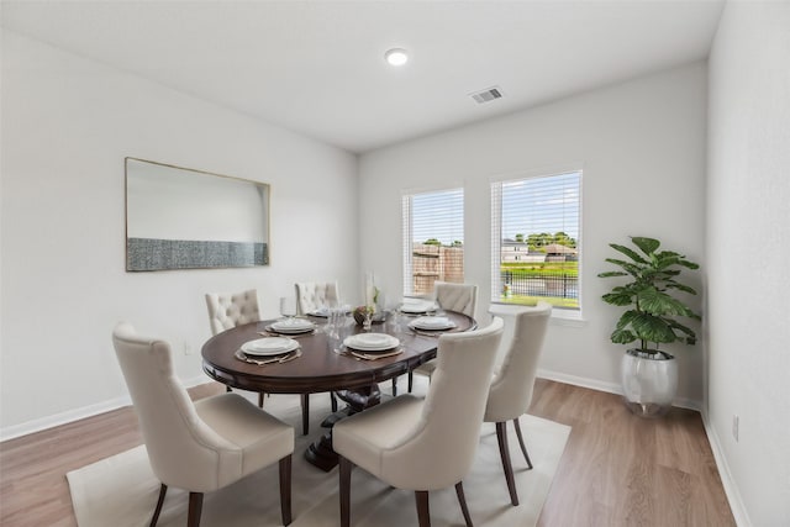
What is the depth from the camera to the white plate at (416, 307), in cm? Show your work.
Edges: (399, 306), (437, 307)
Real size parallel to the image plane ≈ 32.3 cm
Apparent size = √((437 − 399)² + (307 − 306)²) = 38 px
Focal length ≈ 340 px
Depth = focal length × real size / apparent size = 340 × 32.3 / 38 = 289.0 cm
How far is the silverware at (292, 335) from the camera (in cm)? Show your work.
Edges: (260, 334), (314, 334)
Real size parallel to the image plane ≈ 34.4 cm
Apparent size = 314 − 260 = 54 px
Depth = focal length × real size / apparent size = 340 × 34.4 / 54 = 216.6 cm
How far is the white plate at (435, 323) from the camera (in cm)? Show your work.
Edges: (408, 324), (456, 324)
Real size parallel to the image plane ≈ 31.8 cm
Apparent size = 456 − 408 = 48 px
Depth = focal length × real size / apparent size = 340 × 31.8 / 48 = 225.2 cm
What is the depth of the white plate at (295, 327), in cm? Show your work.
Edges: (268, 326), (316, 326)
Real size parallel to the image plane ≈ 31.5 cm
Apparent size = 316 − 268 = 48 px
Depth = focal length × real size / apparent size = 340 × 31.5 / 48 = 223.1 cm
